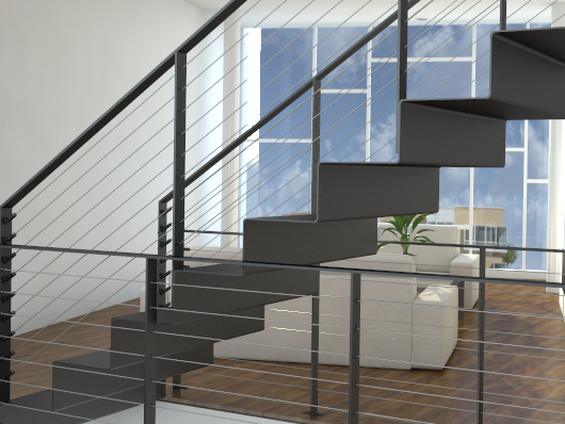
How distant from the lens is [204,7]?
327 inches

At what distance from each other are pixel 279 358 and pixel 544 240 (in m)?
4.72

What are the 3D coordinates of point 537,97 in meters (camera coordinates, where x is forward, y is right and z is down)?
(2.73, 0.75, -0.33)

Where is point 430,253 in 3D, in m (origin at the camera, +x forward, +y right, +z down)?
(7.24, 1.14, 0.31)

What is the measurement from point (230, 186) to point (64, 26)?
2.84 meters

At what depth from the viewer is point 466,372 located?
463cm

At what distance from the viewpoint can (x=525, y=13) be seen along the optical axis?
27.0 feet

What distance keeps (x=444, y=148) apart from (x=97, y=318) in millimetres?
3914

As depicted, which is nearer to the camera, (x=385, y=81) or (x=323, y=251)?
(x=323, y=251)

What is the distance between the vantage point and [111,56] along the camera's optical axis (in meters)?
6.62

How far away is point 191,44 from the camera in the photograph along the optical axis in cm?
286

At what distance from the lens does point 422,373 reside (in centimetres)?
460

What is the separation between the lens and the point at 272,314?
15.8 ft

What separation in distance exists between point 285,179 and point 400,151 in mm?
6934

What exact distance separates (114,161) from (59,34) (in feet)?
3.73

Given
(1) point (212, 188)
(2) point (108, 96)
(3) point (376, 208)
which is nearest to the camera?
(3) point (376, 208)

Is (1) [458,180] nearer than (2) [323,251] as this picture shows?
No

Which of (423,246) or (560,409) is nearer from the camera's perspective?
(560,409)

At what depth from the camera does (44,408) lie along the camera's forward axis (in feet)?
10.5

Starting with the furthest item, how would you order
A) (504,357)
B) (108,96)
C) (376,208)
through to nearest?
(108,96), (504,357), (376,208)

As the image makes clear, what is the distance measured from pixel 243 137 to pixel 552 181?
4.64 metres

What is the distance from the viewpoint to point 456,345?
5341 mm

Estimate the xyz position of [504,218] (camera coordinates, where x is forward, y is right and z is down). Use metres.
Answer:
(8.91, 2.11, 0.07)
